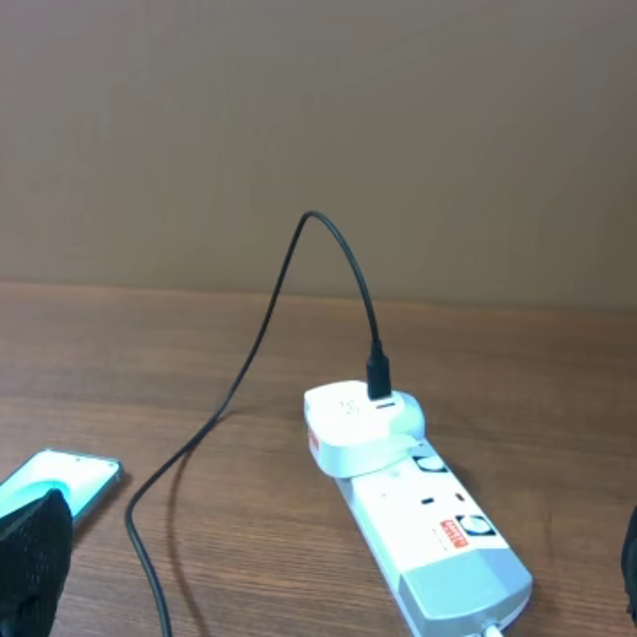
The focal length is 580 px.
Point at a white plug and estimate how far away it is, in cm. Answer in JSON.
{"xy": [363, 432], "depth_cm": 33.6}
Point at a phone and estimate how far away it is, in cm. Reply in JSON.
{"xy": [80, 475], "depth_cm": 37.1}
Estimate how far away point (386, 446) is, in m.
0.341
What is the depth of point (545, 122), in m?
0.550
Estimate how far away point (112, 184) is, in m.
0.637
